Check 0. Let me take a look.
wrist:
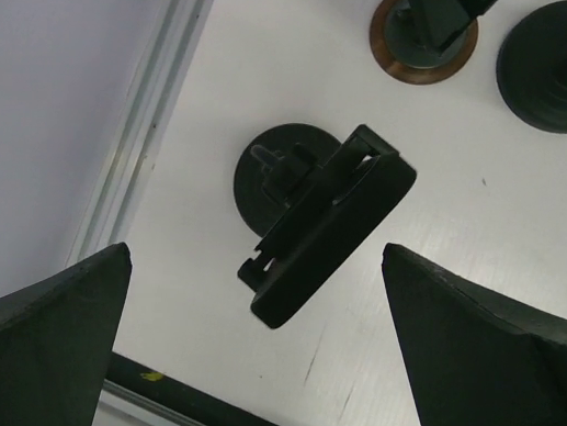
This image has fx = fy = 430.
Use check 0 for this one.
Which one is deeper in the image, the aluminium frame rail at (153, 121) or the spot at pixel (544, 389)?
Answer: the aluminium frame rail at (153, 121)
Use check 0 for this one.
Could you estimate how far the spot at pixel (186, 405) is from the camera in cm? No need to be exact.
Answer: about 41 cm
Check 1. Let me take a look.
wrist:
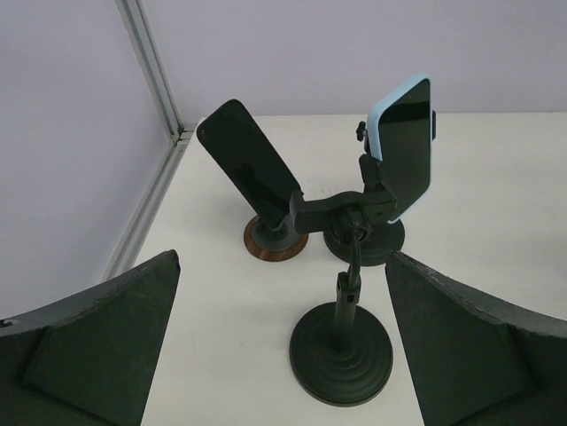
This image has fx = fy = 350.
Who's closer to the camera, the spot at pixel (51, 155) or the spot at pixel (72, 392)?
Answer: the spot at pixel (72, 392)
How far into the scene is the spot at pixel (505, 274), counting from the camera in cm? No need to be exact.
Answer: about 43 cm
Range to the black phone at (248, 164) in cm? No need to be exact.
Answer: about 41 cm
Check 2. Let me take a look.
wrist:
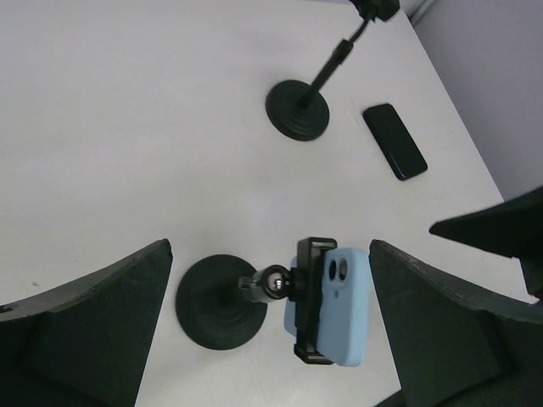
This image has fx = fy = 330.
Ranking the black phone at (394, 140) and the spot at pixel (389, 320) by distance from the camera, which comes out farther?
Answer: the black phone at (394, 140)
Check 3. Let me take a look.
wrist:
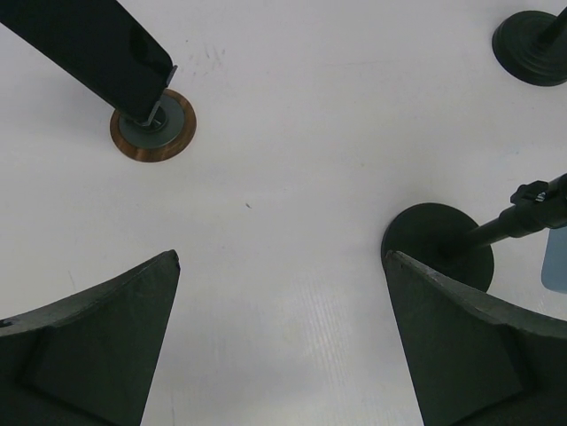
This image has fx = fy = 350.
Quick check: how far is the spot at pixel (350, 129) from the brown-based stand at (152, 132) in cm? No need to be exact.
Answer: about 22 cm
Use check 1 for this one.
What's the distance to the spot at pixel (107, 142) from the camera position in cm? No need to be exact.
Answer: about 55 cm
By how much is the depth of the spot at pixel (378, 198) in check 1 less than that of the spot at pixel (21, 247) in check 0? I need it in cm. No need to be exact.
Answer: 14 cm
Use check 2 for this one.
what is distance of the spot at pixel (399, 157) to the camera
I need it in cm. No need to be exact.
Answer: about 60 cm
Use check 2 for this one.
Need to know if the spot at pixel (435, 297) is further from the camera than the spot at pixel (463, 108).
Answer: no
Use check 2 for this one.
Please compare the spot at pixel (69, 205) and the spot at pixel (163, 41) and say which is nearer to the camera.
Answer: the spot at pixel (69, 205)
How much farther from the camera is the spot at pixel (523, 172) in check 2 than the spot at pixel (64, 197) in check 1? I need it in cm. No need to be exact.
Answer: 23 cm
